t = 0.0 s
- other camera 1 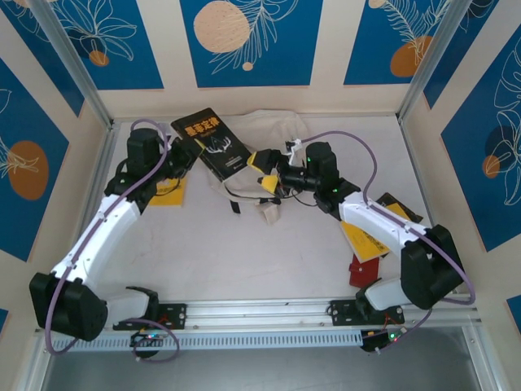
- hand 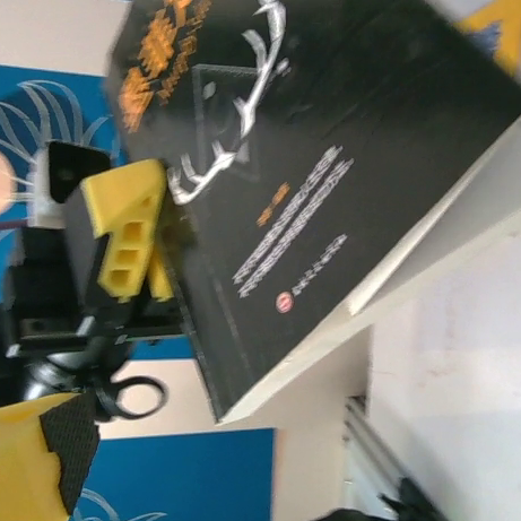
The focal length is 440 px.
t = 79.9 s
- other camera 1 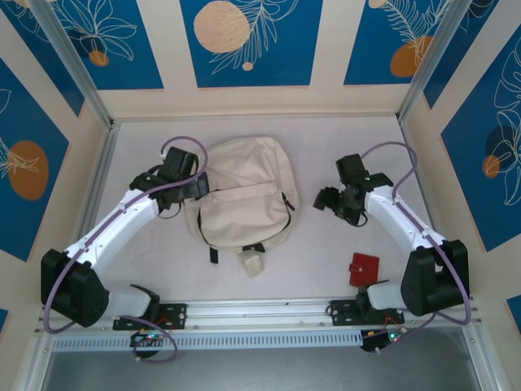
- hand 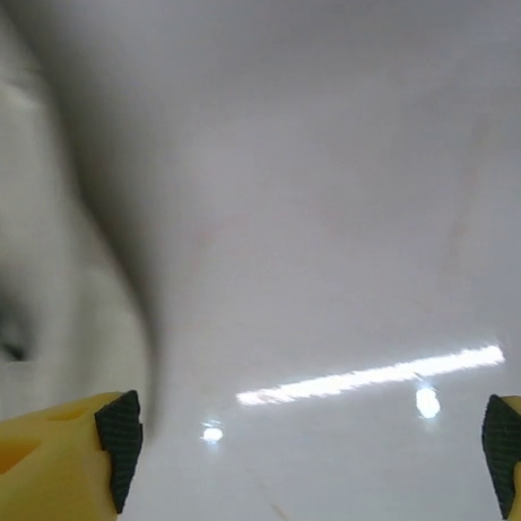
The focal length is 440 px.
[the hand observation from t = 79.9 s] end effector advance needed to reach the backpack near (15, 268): 78 mm
